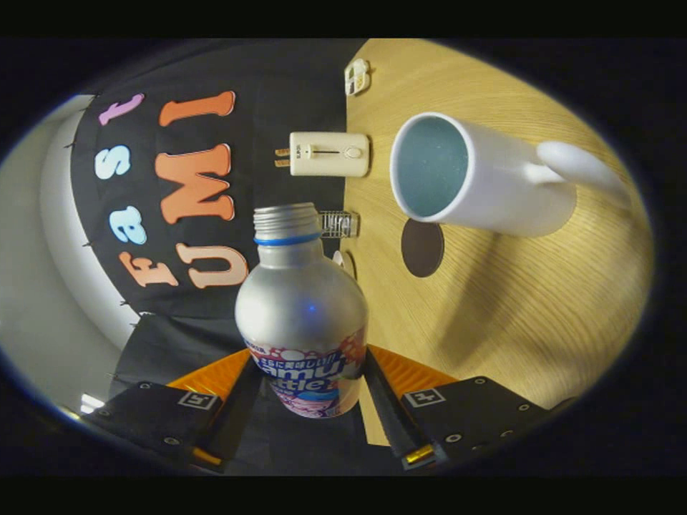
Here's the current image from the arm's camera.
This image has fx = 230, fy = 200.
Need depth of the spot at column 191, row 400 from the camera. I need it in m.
0.059 meters, roughly.
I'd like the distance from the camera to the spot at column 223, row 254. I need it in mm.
About 953 millimeters.
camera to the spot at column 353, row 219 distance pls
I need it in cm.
It's roughly 60.2 centimeters from the lens.
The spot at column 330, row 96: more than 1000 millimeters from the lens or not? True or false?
false
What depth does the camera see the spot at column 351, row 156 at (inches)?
17.6 inches, roughly.
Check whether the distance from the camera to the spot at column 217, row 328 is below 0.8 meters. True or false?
false
